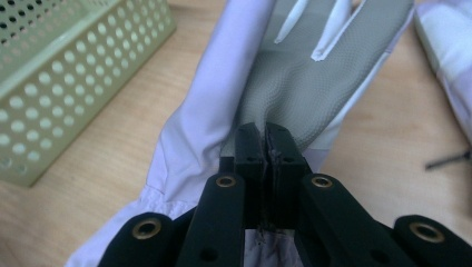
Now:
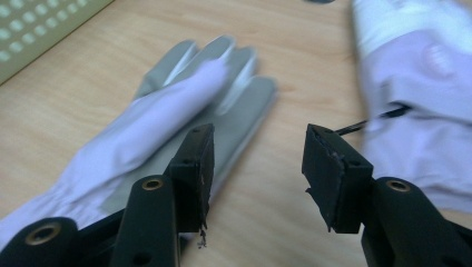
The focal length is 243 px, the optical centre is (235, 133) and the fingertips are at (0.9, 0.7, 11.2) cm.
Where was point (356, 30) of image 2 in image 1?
[432, 47]
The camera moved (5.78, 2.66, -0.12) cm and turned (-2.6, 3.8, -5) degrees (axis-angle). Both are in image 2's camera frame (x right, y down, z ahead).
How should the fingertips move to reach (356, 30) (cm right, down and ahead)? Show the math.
Match in image 1: (432, 47)
Lens distortion: small
With the camera's turn undone = (432, 47) rotated by (2.6, -3.8, 5) degrees = (416, 55)
Disparity in x = 416 − 356 = 60 px
Pixels from centre = 416 − 235 = 181 px
Depth = (focal length × move right − pixels from centre × move ahead) ÷ disparity = (243 × 5.78 − 181 × (-0.12)) ÷ 60 = (1404.54 − (-21.72)) ÷ 60 = 1426.26 ÷ 60 = 23.8 cm
Right of the camera = (x − centre x) × depth ÷ focal length = (356 − 235) × 23.8 ÷ 243 = 11.9 cm
Down from the camera = (y − centre y) × depth ÷ focal length = (30 − 133) × 23.8 ÷ 243 = -10.1 cm
From the fingertips = (right, down, depth) − fingertips = (11.9, -10.1, 23.8) − (0.9, 0.7, 11.2) = (11.0, -10.8, 12.6) cm
Between the fingers? no
